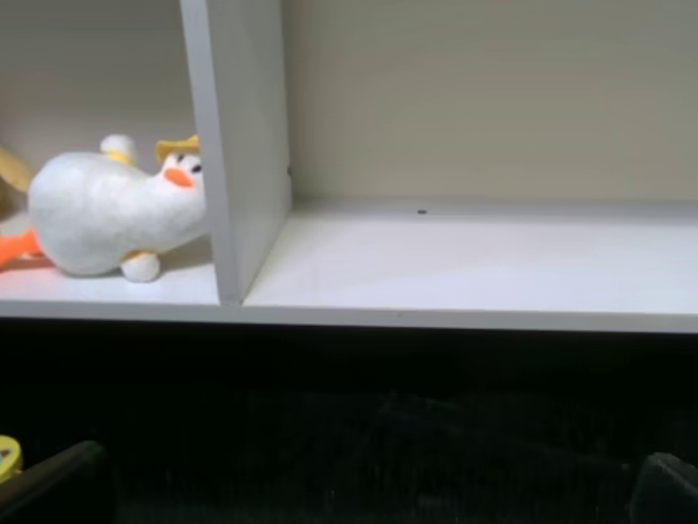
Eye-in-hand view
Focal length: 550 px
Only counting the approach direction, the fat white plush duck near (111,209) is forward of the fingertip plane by 235 mm.
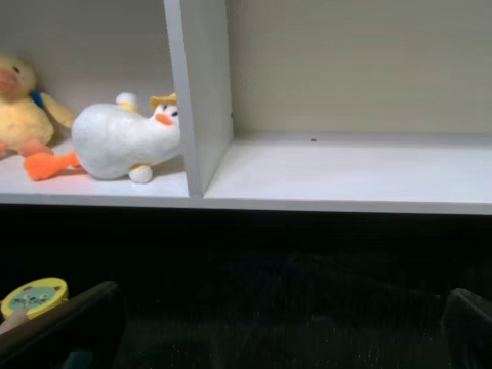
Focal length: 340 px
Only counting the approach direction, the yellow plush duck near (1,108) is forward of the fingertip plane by 301 mm.
